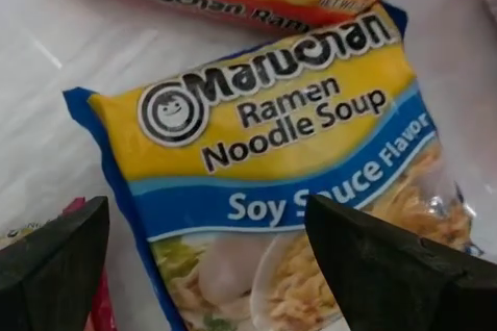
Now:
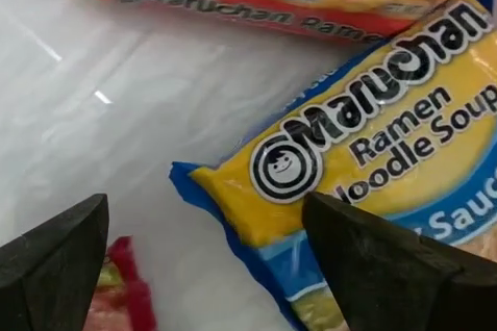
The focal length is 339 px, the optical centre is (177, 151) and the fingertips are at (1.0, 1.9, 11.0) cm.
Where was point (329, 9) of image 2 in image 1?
[275, 1]
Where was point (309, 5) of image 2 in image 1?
out of view
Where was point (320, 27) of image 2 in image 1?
[271, 20]
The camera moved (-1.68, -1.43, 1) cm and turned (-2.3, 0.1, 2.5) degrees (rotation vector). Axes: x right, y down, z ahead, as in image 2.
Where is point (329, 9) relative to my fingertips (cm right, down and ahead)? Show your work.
Match in image 1: (275, 1)
Lens distortion: small
Corrected for the turn = (275, 1) rotated by (2.3, -0.1, -2.5) degrees = (269, -20)
Shift in x = 269 - 329 = -60 px
Pixels from centre = 269 - 177 = 92 px
Depth = (focal length * move right - pixels from centre * move ahead) / shift = (339 * (-1.68) - 92 * 1) / (-60) = (-569.52 - 92) / (-60) = -661.52 / (-60) = 11.0 cm
Right of the camera = (x - centre x) * depth / focal length = (329 - 177) * 11.0 / 339 = 4.9 cm
Down from the camera = (y - centre y) * depth / focal length = (9 - 151) * 11.0 / 339 = -4.6 cm
Offset = (right, down, depth) - fingertips = (4.9, -4.6, 11.0) - (1.0, 1.9, 11.0) = (3.9, -6.5, 0.0) cm
Between the fingers? no
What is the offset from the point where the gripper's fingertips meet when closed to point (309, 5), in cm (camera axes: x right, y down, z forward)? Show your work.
Match in image 1: out of view, so can't triangulate
Depth by eye ~ 10.6 cm
Right of the camera = (x - centre x) * depth / focal length = (309 - 177) * 10.6 / 339 = 4.1 cm
Down from the camera = (y - centre y) * depth / focal length = (5 - 151) * 10.6 / 339 = -4.6 cm
Offset = (right, down, depth) - fingertips = (4.1, -4.6, 10.6) - (1.0, 1.9, 11.0) = (3.1, -6.5, -0.4) cm
Between the fingers? no
